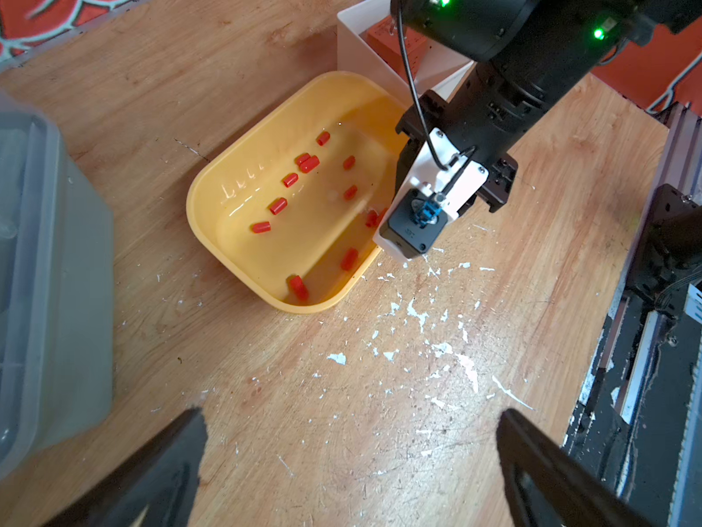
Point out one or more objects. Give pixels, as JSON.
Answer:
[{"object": "small white bin", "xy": [359, 27]}]

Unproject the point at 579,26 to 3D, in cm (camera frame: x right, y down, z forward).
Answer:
(11.5, -11.2, 14.7)

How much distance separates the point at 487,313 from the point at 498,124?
0.201 meters

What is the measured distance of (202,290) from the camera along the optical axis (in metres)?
0.288

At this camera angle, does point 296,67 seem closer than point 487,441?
No

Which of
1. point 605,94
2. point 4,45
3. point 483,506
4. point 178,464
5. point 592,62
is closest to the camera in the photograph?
point 178,464

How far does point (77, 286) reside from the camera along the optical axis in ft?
0.667

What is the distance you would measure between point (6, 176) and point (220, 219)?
0.151 metres

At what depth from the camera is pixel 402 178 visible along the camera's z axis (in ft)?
0.817

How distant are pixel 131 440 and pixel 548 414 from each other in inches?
15.31

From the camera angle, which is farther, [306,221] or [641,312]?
[641,312]

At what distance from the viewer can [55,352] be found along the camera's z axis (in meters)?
0.170

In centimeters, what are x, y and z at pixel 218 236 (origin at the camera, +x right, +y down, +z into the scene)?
(-13.6, -2.7, 30.0)

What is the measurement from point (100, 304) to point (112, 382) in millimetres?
66

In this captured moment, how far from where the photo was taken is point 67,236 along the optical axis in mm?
199

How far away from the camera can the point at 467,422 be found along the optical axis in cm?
29.4

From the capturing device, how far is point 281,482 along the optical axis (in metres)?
0.251

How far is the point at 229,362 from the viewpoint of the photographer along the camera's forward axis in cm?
27.2
